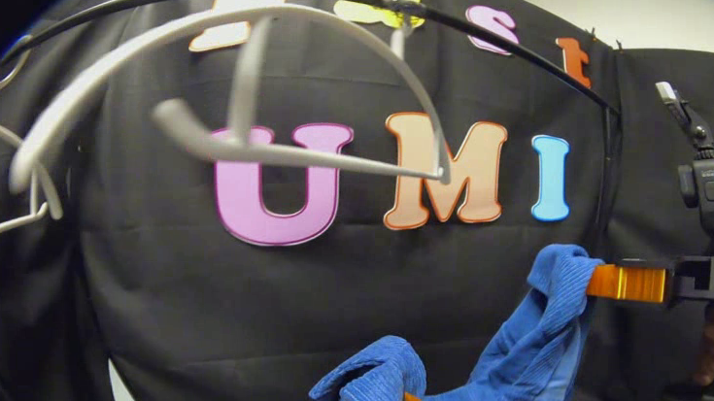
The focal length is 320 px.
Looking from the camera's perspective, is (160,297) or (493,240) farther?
(493,240)

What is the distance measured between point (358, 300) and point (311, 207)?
0.270m

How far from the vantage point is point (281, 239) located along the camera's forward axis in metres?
0.645

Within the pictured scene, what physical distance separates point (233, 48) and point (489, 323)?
104.1 cm

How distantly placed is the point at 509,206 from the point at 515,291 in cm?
28.3

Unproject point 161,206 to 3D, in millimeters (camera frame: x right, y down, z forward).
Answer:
(-415, -8, 571)

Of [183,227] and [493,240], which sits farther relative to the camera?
[493,240]

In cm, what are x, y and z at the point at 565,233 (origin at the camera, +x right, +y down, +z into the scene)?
(65.6, 8.9, 81.8)

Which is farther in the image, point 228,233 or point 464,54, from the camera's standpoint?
point 464,54

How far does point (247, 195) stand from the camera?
623 millimetres

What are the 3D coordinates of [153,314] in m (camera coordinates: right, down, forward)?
(-0.476, 0.260, 0.556)

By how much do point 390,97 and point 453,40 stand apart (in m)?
0.301

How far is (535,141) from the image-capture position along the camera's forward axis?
753 millimetres

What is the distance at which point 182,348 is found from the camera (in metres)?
0.571

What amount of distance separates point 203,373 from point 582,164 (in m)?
1.295

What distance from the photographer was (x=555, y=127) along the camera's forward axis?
79.8 centimetres

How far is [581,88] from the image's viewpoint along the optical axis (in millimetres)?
340

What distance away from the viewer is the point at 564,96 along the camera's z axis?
0.810 meters

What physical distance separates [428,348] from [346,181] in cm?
53.1

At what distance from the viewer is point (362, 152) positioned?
68.3cm

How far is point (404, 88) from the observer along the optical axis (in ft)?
2.319
